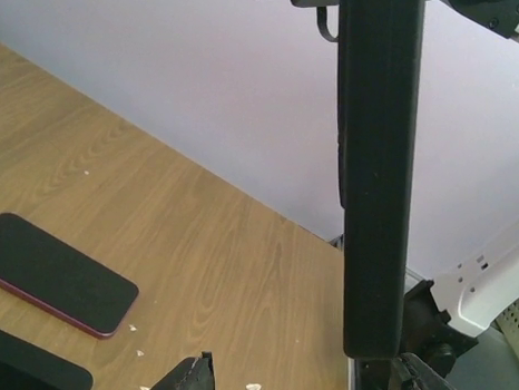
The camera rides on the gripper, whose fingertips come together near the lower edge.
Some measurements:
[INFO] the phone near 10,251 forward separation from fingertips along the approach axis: 0.263 metres
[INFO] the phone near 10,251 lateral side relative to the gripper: left
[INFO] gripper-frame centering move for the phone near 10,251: 0.253 metres to the left; 0.113 metres down
